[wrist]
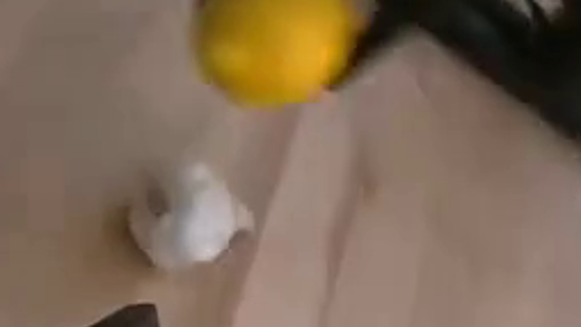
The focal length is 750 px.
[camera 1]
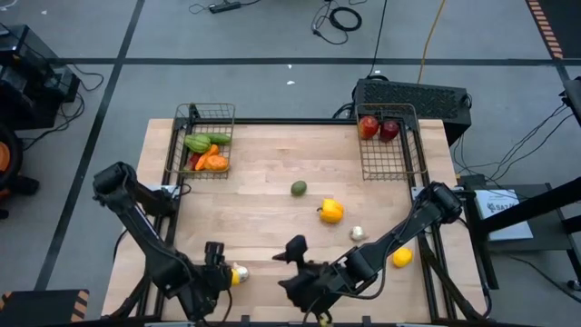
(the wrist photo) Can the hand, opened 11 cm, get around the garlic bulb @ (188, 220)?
Yep.
